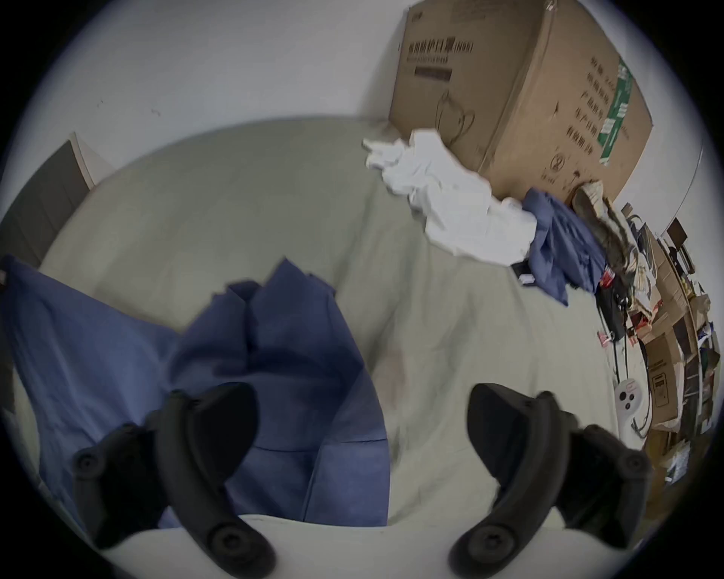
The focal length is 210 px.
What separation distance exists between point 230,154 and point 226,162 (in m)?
0.048

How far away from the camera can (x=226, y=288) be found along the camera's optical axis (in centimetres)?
17.3

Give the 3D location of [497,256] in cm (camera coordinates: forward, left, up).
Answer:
(22.9, -16.8, 4.2)

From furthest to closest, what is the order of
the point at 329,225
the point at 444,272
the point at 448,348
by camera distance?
the point at 329,225
the point at 444,272
the point at 448,348

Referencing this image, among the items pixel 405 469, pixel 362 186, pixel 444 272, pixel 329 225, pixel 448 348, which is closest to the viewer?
pixel 405 469

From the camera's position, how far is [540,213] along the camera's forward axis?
0.212 metres

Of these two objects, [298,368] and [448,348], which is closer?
[298,368]

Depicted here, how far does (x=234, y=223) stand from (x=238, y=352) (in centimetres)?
16.4

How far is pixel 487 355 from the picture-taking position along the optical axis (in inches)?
6.57

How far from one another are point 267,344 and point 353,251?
0.121 meters

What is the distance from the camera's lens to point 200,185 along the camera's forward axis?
0.272 m

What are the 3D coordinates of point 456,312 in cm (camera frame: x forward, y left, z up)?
(18.8, -8.8, -2.1)

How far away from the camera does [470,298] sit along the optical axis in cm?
19.9

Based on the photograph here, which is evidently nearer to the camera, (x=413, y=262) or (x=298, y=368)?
(x=298, y=368)

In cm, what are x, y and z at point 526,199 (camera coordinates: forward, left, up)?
(23.4, -24.1, 13.2)

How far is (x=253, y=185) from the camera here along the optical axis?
27.3cm

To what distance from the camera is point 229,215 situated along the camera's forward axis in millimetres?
230

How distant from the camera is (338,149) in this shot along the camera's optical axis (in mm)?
378

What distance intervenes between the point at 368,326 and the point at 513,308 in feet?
0.543

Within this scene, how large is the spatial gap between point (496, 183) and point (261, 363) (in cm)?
39.0

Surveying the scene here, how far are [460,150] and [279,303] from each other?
382mm

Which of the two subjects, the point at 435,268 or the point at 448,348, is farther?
the point at 435,268

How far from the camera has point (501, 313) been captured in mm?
194
